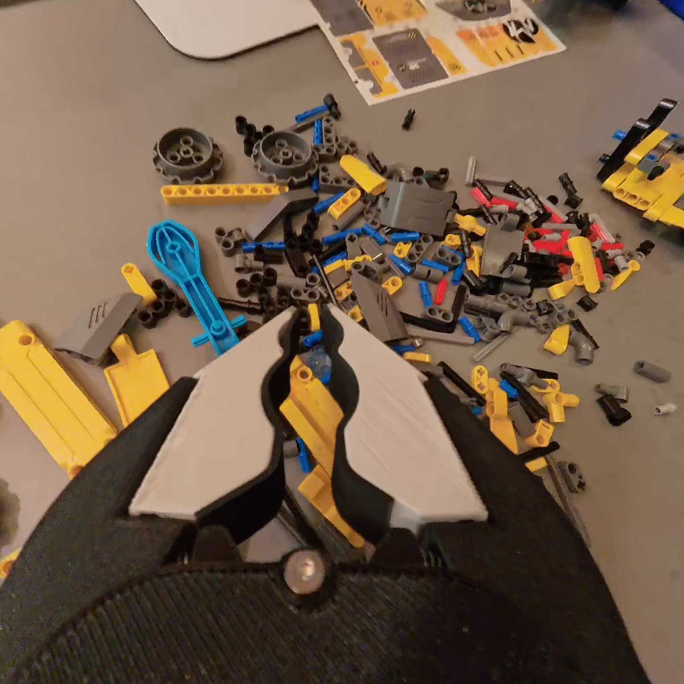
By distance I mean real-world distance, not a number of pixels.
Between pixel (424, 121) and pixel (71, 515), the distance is 29.3 cm.
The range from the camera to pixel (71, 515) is 5.8 cm.
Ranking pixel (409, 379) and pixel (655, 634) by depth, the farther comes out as pixel (655, 634).
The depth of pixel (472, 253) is 21.9 cm.
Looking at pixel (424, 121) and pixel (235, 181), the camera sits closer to pixel (235, 181).
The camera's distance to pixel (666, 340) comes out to 23.7 cm.
